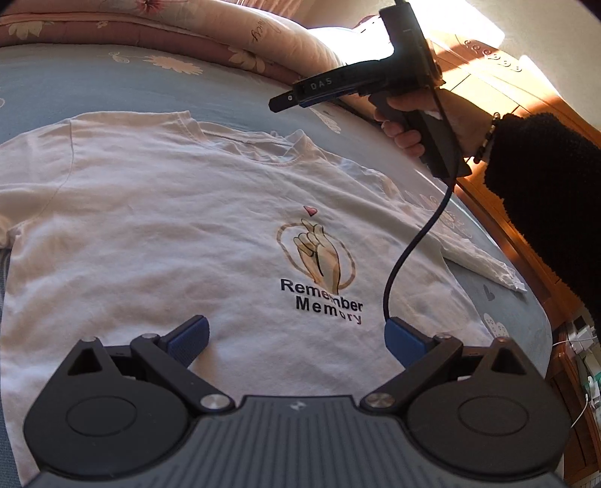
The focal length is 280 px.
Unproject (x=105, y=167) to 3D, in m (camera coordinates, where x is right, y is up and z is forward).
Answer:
(-0.159, 0.071, 0.184)

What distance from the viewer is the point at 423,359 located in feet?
0.25

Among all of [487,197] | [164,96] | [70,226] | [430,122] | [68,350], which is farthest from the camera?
[487,197]

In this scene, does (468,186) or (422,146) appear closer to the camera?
(422,146)

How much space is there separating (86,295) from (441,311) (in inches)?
12.83

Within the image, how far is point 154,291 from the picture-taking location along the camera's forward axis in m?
0.15

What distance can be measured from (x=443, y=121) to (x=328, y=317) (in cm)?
20.5

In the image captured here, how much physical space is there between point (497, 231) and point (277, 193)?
815 millimetres

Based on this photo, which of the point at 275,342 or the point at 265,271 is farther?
the point at 265,271

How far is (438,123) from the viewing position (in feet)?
0.73

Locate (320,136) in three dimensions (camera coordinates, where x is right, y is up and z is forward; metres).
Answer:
(0.045, 0.224, 0.504)

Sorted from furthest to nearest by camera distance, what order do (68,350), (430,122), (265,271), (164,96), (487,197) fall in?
1. (487,197)
2. (164,96)
3. (430,122)
4. (265,271)
5. (68,350)

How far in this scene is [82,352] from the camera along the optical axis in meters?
0.07

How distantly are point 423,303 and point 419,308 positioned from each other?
0.61 inches

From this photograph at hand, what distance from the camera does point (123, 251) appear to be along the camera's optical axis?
0.494 feet

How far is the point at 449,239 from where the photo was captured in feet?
1.47

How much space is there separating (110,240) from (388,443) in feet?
0.58

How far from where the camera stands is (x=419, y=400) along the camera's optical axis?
5.6 centimetres

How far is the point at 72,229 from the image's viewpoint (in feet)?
0.44

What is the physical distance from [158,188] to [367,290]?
0.20 meters

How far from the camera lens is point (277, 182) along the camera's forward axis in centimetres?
29.4

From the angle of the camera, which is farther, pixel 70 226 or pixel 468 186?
pixel 468 186

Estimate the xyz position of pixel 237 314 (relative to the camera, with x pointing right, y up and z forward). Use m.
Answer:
(-0.037, -0.037, 0.166)
